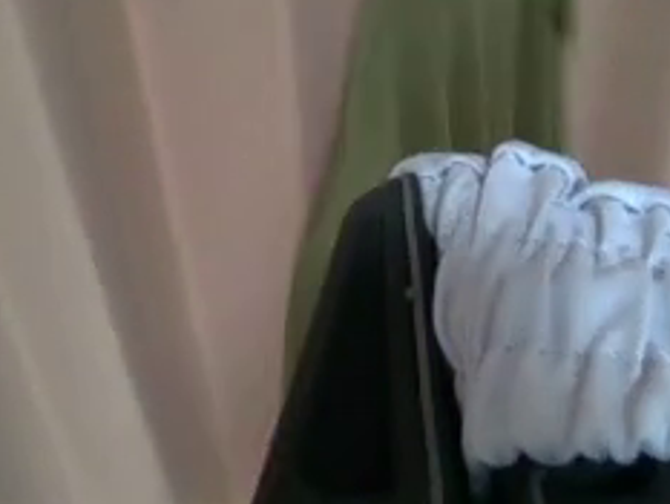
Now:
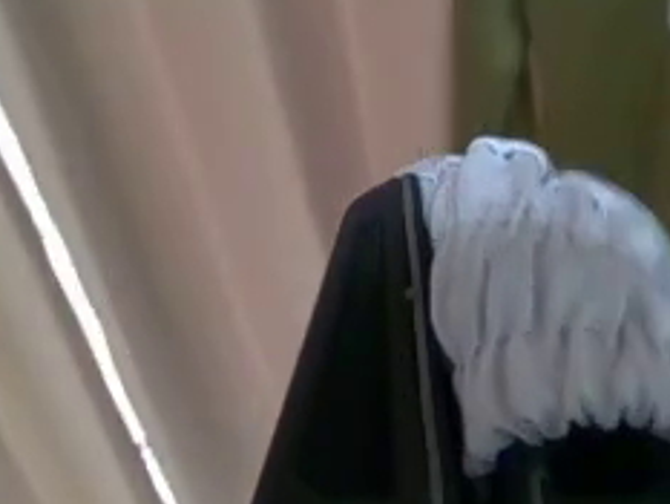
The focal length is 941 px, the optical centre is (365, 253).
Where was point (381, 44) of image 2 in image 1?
[173, 95]
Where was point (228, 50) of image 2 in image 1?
[4, 96]
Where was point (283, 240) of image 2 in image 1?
[67, 290]
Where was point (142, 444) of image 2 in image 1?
out of view
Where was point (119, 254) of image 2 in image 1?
out of view
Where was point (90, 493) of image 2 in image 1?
out of view
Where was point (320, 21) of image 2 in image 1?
[107, 70]
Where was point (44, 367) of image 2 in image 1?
out of view
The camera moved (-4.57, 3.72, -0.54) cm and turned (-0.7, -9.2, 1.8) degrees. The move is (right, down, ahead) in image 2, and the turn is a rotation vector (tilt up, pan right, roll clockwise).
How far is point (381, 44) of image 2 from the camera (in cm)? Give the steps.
In image 1: (173, 95)
Lens distortion: small
With the camera's turn undone = (173, 95) rotated by (0.7, 9.2, -1.8) degrees = (321, 90)
Parallax in x = 321 - 381 = -60 px
Pixels from centre = 321 - 365 = -44 px
Depth = (focal length · move right - pixels from centre · move ahead) / parallax = (941 · (-4.57) - (-44) · (-0.54)) / (-60) = (-4300.37 - 23.76) / (-60) = -4324.13 / (-60) = 72.1 cm
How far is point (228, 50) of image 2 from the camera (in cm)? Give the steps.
In image 1: (4, 96)
Lens distortion: small
With the camera's turn undone = (4, 96) rotated by (0.7, 9.2, -1.8) degrees = (163, 100)
Parallax in x = 163 - 228 = -65 px
Pixels from centre = 163 - 365 = -202 px
Depth = (focal length · move right - pixels from centre · move ahead) / parallax = (941 · (-4.57) - (-202) · (-0.54)) / (-65) = (-4300.37 - 109.08) / (-65) = -4409.45 / (-65) = 67.8 cm
